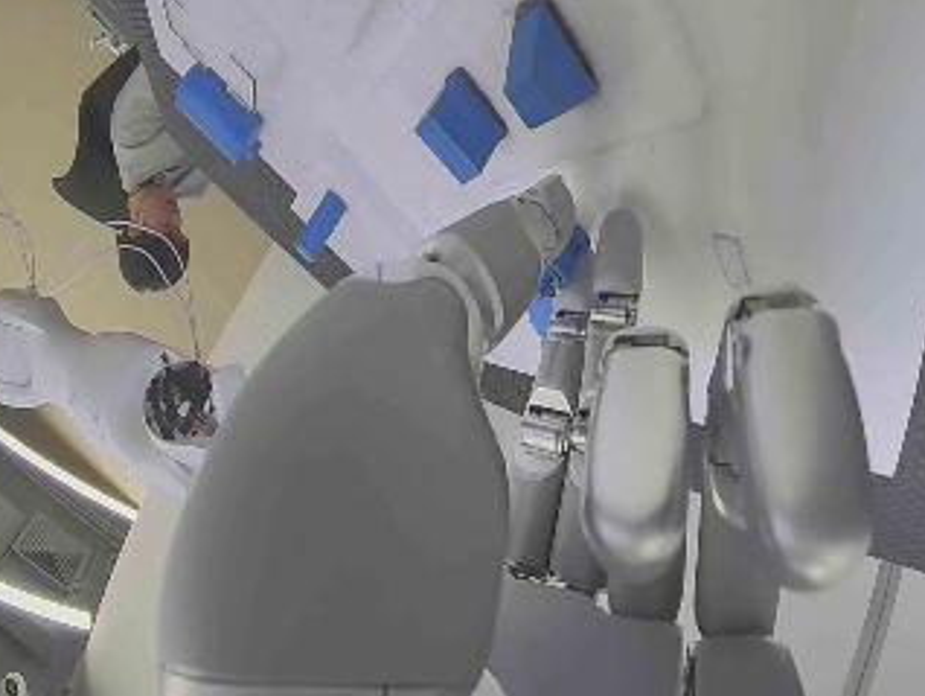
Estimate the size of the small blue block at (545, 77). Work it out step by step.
Real size ≈ 2.1 cm
Edges: (515, 22), (564, 111)
Size in the image = √((564 - 515)² + (111 - 22)²) = 102 px
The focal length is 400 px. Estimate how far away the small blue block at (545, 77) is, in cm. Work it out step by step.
Depth = focal length · real size / size in the image = 400 · 2.1 / 102 = 8.2 cm
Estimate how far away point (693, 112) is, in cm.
7.6
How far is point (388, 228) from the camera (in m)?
0.232
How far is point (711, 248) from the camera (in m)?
0.111
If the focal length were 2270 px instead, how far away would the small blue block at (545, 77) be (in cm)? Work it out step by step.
Depth = focal length · real size / size in the image = 2270 · 2.1 / 102 = 46.7 cm
